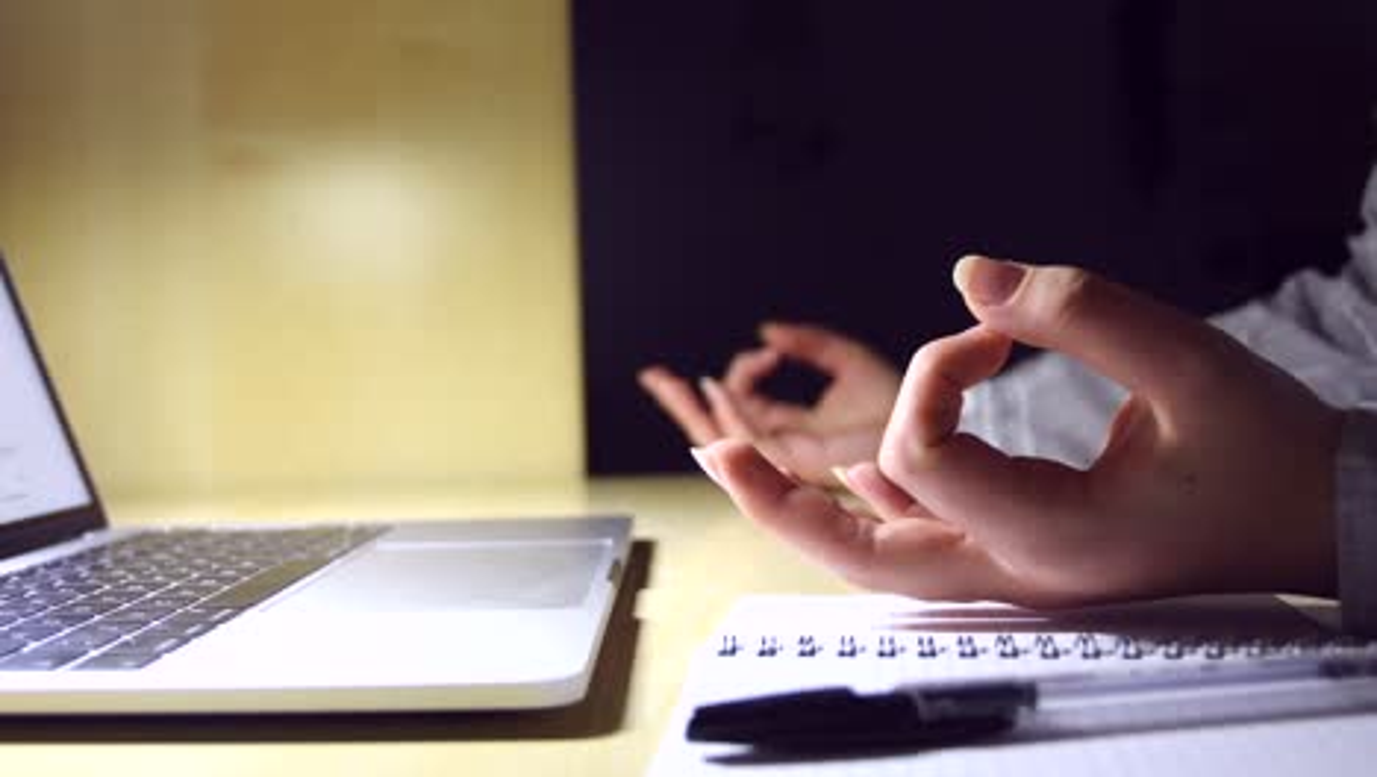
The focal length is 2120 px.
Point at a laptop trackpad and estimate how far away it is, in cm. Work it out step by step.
Pixel: (457, 578)
Endpoints: (275, 607), (604, 566)
Size in the image = √((604 − 275)² + (607 − 566)²) = 332 px
True size ≈ 8.5 cm
Distance = focal length × true size ÷ size in the image = 2120 × 8.5 ÷ 332 = 54.3 cm
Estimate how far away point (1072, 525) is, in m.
0.451
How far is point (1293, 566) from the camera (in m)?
0.467
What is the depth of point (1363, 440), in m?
0.452
